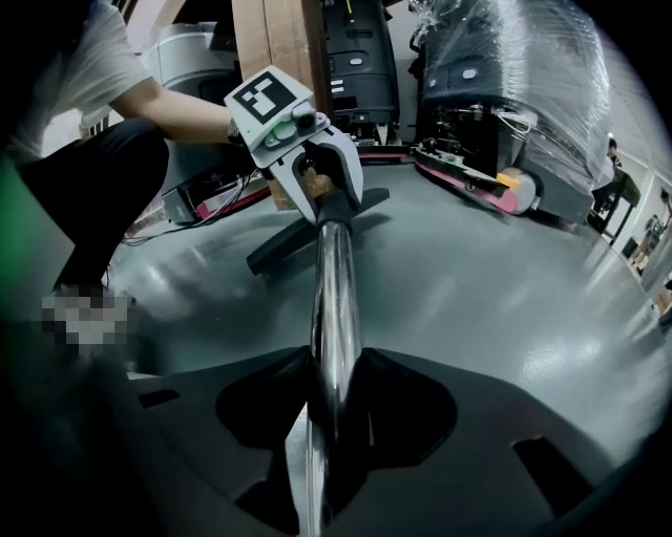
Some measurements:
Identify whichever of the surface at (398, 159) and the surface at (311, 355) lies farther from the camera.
surface at (398, 159)
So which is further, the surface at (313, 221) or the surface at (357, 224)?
surface at (357, 224)
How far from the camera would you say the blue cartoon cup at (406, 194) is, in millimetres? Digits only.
Not in frame.
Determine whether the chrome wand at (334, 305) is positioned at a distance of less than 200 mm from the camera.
Yes.
